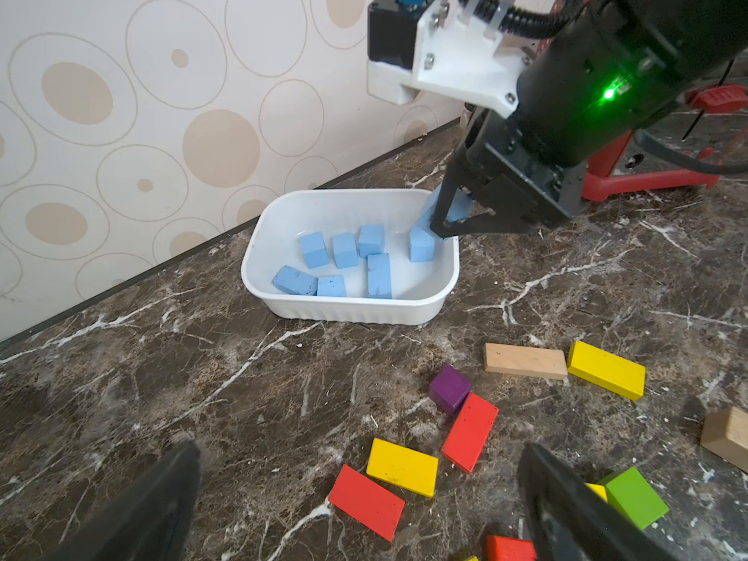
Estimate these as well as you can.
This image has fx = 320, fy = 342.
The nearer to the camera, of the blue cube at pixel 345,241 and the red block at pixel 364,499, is the red block.
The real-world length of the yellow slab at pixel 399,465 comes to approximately 0.059 metres.
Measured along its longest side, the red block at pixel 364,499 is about 0.059 metres.
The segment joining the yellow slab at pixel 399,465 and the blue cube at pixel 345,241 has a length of 0.247 metres.
